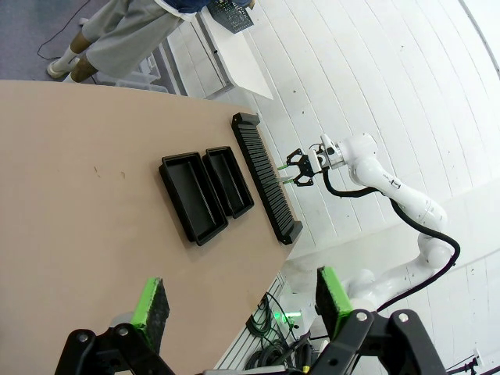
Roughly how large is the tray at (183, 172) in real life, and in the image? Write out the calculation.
Actual span ≈ 18.9 cm
Edges: (176, 156), (211, 238)
Apparent span = √((211 − 176)² + (238 − 156)²) = 89 px
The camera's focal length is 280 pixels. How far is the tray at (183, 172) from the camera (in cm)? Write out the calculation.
Distance = focal length × actual span / apparent span = 280 × 18.9 / 89 = 59.5 cm
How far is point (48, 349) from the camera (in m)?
0.242
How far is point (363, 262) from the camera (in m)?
1.968
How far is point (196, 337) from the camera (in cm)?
47.2
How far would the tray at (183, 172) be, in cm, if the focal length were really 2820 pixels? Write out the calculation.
Distance = focal length × actual span / apparent span = 2820 × 18.9 / 89 = 598.9 cm
